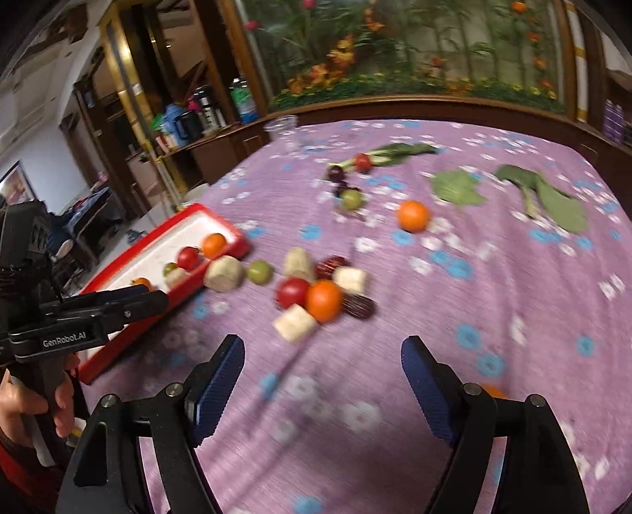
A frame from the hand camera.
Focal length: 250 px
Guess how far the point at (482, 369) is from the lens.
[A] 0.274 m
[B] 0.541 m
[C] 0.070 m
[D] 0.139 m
[D] 0.139 m
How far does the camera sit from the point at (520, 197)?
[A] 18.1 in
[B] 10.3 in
[B] 10.3 in
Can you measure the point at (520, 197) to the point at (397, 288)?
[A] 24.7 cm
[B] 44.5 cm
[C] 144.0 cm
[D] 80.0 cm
[A] 24.7 cm
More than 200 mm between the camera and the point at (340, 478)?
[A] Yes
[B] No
[B] No
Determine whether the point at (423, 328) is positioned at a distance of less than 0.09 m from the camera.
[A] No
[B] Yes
[A] No
